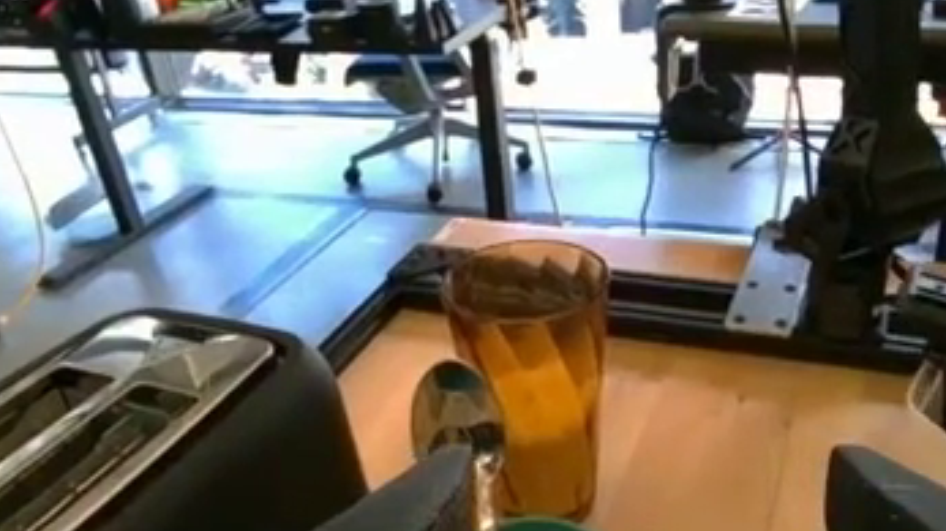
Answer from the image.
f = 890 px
How far away from the fingertips is the toaster seen at (151, 461)?
1: 14.8 centimeters
2: 27.0 centimeters
Answer: 2
For alignment with the small utensil, what lateral step should the arm take?
1: left by 5.6 centimeters
2: right by 5.6 centimeters
Answer: 1
How far is it, along the gripper's heading, from the fingertips to the small utensil?
1: 41.0 centimeters
2: 14.0 centimeters
3: 24.0 centimeters
Answer: 3
